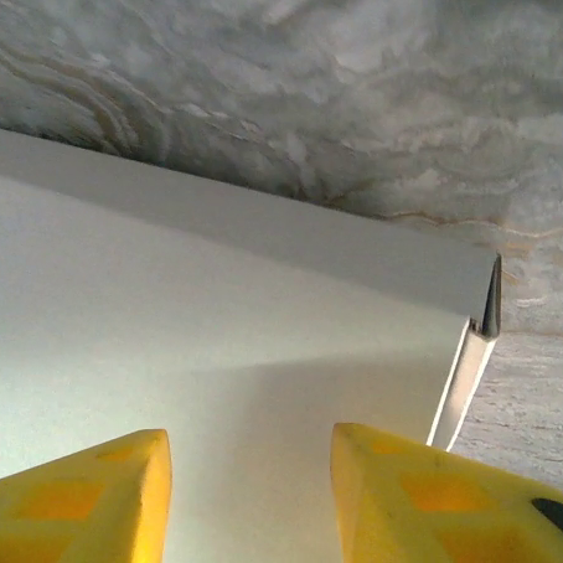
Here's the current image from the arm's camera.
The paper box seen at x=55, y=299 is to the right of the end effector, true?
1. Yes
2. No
2
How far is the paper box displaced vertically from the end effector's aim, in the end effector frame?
0.3 cm up
